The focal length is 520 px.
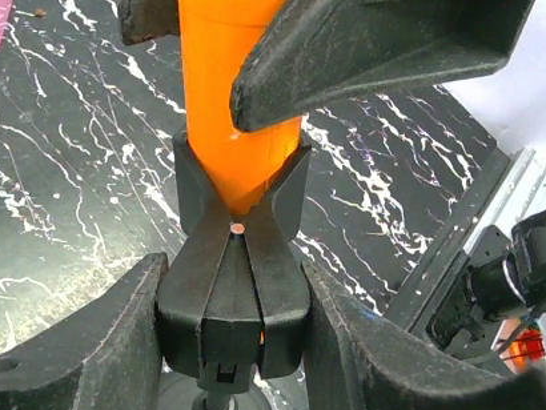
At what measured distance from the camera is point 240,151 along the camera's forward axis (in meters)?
0.14

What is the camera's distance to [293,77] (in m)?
0.11

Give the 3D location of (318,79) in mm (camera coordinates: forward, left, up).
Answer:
(117, -10, 28)

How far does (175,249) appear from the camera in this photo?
1.514 ft

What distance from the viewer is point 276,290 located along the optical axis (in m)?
0.12

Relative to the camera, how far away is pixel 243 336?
4.42 inches

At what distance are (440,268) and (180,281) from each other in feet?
1.76

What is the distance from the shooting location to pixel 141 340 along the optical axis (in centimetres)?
8.5

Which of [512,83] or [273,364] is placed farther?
[512,83]

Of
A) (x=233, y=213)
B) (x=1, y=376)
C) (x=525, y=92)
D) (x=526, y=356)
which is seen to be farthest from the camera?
(x=525, y=92)

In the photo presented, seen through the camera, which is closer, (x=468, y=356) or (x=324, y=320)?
(x=324, y=320)

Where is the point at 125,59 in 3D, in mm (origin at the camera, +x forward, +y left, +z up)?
(531, 152, 151)

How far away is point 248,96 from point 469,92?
73.1cm

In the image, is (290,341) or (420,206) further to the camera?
(420,206)

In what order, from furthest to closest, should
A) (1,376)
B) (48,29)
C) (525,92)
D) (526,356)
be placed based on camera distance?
(525,92) → (526,356) → (48,29) → (1,376)

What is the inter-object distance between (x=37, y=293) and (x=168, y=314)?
13.37 inches

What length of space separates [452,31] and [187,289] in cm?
9.8

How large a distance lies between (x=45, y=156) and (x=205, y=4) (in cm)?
38.1

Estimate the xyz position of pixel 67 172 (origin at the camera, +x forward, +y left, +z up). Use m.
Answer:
(0.447, 0.180, 0.029)

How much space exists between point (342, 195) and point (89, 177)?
272 millimetres

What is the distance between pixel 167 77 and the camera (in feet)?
1.79

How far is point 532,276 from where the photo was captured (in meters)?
0.51

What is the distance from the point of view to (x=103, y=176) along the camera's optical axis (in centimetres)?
46.1
